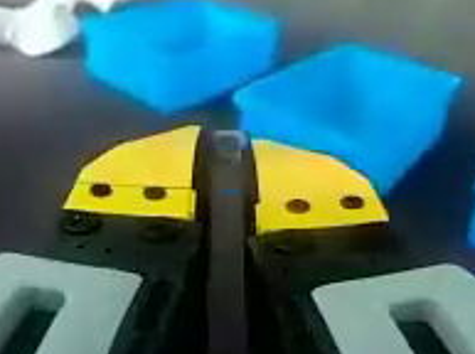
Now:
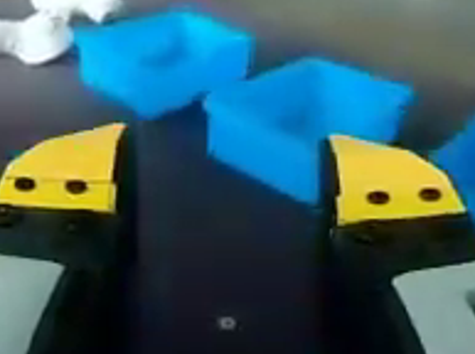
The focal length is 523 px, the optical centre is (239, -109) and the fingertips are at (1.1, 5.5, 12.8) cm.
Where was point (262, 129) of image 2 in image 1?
[299, 122]
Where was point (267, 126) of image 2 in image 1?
[304, 119]
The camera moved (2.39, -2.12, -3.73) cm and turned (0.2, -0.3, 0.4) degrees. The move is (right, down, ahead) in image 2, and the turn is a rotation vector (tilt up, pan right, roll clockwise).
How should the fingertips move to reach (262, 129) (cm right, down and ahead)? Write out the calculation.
Match in image 1: (299, 122)
Lens distortion: too large to triangulate
Depth by eye ≈ 35.7 cm
Right of the camera ≈ 1.7 cm
Down from the camera ≈ 17.5 cm
Offset = (right, down, depth) − fingertips = (1.7, 17.5, 35.7) − (1.1, 5.5, 12.8) = (0.6, 12.0, 22.9) cm
Is that point where the fingertips would close? no
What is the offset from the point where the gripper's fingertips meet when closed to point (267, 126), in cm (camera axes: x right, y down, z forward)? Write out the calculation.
Match in image 1: (304, 119)
Lens distortion: too large to triangulate
Depth by eye ≈ 35.8 cm
Right of the camera ≈ 2.1 cm
Down from the camera ≈ 17.4 cm
Offset = (right, down, depth) − fingertips = (2.1, 17.4, 35.8) − (1.1, 5.5, 12.8) = (1.0, 11.9, 23.0) cm
Is that point where the fingertips would close? no
